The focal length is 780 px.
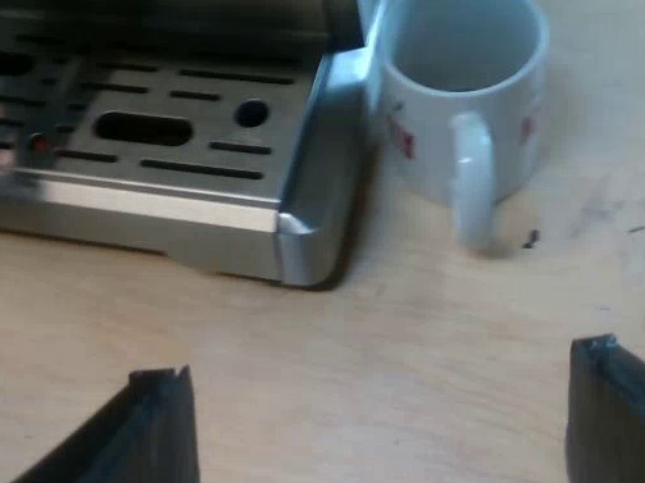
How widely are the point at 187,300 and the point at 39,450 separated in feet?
0.335

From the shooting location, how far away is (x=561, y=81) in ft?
1.540

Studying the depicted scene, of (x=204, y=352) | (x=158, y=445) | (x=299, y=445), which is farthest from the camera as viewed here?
(x=204, y=352)

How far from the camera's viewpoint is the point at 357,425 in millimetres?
378

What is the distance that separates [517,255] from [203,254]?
0.166 m

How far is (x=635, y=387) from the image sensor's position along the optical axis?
96 millimetres

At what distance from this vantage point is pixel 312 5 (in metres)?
0.421

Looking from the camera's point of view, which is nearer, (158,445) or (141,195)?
(158,445)

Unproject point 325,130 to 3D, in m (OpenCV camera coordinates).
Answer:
(0.001, -0.058, 0.407)

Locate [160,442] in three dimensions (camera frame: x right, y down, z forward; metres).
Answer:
(-0.021, 0.026, 0.103)

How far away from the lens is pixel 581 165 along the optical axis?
0.436 meters

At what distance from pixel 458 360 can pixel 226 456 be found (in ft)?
0.399

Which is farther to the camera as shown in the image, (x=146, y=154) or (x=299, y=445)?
(x=146, y=154)

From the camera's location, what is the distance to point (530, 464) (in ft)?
1.168

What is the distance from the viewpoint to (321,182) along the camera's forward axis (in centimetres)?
39.2

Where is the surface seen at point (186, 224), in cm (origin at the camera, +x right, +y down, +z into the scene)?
(-6.8, -0.8, 39.6)

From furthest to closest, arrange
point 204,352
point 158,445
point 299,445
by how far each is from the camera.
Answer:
point 204,352
point 299,445
point 158,445

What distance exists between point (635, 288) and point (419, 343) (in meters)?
0.113

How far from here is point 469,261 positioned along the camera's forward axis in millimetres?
415

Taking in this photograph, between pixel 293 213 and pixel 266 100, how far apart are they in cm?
7.4

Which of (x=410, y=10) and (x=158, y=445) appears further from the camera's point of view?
(x=410, y=10)

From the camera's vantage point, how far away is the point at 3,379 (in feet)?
1.383

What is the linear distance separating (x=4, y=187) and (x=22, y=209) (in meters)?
0.015
